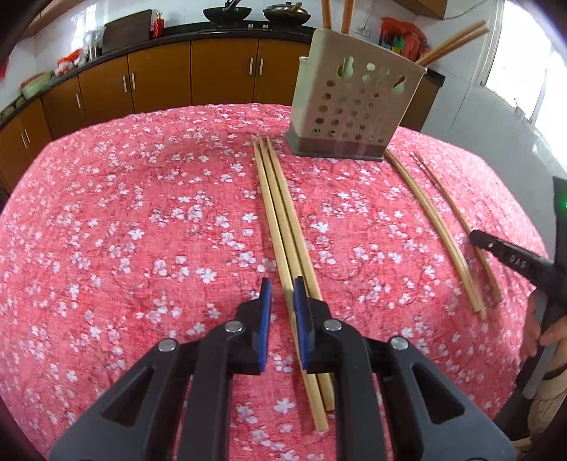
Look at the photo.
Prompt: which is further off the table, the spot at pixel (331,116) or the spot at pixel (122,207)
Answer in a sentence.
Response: It's the spot at pixel (331,116).

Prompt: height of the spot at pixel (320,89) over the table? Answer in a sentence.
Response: It's 8.0 cm up.

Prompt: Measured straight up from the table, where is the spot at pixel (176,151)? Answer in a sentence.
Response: Its height is 0.0 cm.

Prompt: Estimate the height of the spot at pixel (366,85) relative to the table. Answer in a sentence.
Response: Its height is 9.7 cm.

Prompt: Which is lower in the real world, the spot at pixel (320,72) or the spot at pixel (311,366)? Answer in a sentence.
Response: The spot at pixel (311,366) is lower.

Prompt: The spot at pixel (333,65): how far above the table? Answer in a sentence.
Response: It's 10.9 cm up.

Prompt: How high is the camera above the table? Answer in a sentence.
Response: It's 12.9 cm up.

